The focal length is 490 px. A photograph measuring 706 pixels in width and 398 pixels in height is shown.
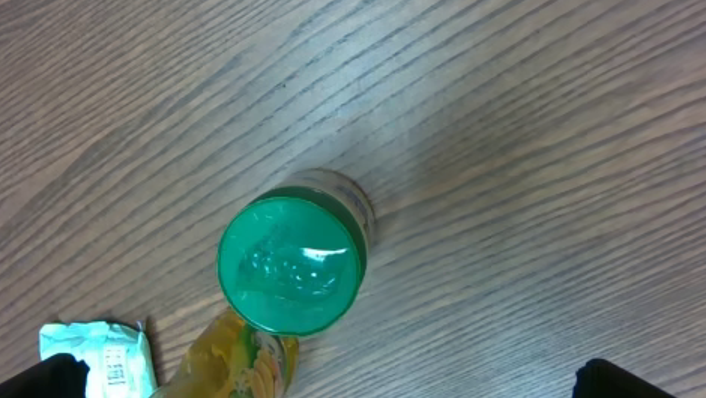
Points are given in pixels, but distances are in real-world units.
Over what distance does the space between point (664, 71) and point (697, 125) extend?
0.034 m

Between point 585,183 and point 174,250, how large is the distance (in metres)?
0.249

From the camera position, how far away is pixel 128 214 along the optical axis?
0.306m

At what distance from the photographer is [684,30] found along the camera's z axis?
0.835 feet

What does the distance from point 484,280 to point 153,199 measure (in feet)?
0.684

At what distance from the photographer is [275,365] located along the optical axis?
273 millimetres

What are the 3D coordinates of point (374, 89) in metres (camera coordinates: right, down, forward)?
(0.012, -0.062, 0.276)

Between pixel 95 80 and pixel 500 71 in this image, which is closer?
pixel 500 71

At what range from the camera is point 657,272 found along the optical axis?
0.916 feet

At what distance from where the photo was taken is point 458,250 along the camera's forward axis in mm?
289

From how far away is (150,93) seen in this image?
0.290 meters

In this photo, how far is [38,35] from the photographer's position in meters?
0.290

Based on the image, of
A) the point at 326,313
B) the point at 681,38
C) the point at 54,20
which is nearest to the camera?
the point at 326,313

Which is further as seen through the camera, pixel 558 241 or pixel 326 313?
pixel 558 241

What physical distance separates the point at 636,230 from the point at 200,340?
0.249 m

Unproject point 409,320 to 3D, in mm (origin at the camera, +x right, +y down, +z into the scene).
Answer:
(35, 75, 300)

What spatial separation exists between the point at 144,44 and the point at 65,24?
0.169ft

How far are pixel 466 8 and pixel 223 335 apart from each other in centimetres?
21.9

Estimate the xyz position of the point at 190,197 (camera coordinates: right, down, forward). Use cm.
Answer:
(-10.1, -0.1, 30.0)

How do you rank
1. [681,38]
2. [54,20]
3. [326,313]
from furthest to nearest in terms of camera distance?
1. [54,20]
2. [681,38]
3. [326,313]

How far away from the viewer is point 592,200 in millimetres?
275

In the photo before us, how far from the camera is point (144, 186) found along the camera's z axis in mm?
301
